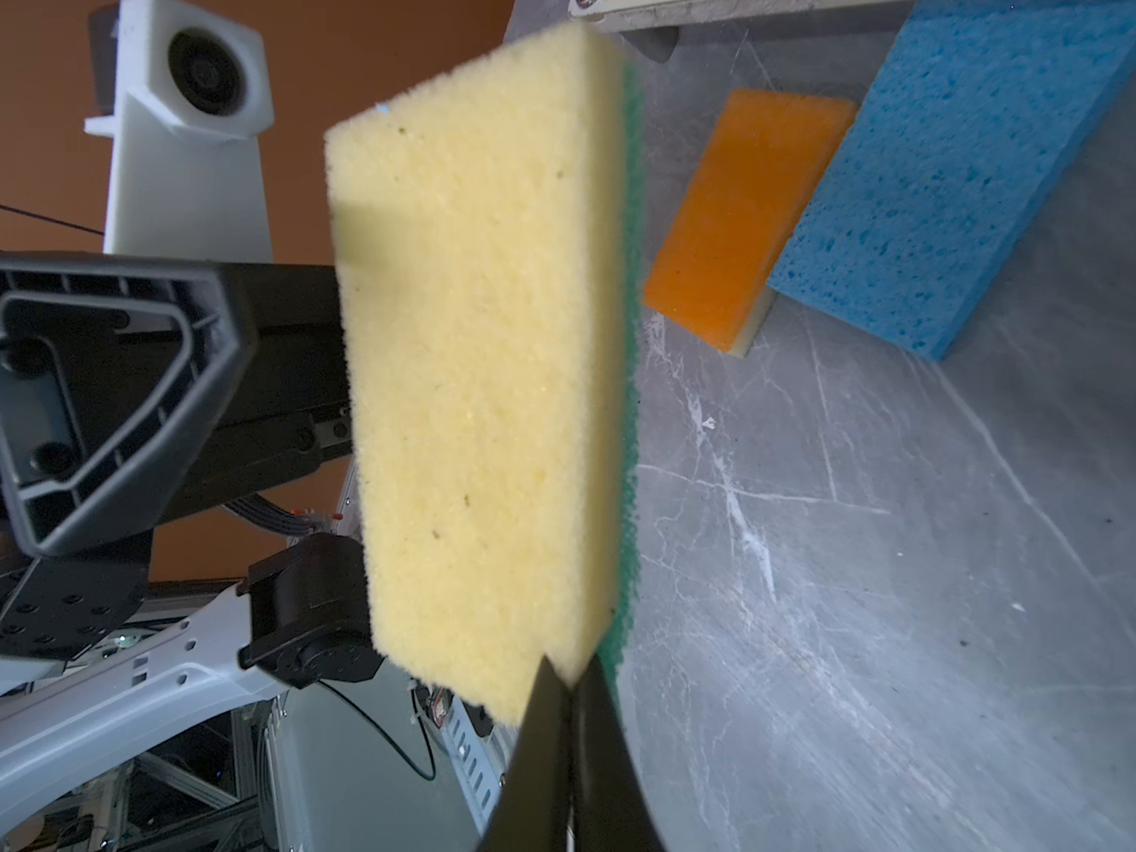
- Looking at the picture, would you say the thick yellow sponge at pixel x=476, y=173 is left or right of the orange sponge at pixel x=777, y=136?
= left
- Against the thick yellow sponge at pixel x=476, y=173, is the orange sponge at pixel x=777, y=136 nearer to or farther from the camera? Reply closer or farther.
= farther
